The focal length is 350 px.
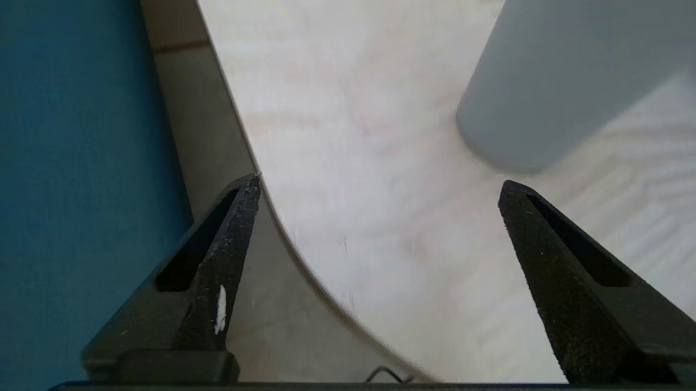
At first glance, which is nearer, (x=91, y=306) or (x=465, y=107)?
(x=465, y=107)

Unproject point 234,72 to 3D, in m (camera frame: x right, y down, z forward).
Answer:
(-0.065, -0.073, 0.202)

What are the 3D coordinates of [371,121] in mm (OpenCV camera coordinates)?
(13, -44, 198)

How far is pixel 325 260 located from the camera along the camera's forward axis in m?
0.16

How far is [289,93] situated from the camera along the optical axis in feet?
0.66

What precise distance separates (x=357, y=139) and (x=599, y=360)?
14.1 centimetres

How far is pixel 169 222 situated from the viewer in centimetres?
46.8

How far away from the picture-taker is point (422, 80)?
21.9 centimetres

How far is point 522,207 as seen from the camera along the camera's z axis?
0.398 feet

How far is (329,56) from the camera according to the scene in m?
0.22

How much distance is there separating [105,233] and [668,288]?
54.7 cm

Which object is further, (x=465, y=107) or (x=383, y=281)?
(x=465, y=107)

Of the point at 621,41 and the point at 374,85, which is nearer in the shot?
the point at 621,41

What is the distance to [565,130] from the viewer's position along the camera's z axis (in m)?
0.16

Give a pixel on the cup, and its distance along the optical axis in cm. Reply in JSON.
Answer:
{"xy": [571, 81], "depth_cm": 13.5}

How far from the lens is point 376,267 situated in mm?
157

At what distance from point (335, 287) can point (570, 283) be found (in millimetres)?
88

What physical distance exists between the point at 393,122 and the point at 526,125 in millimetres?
68
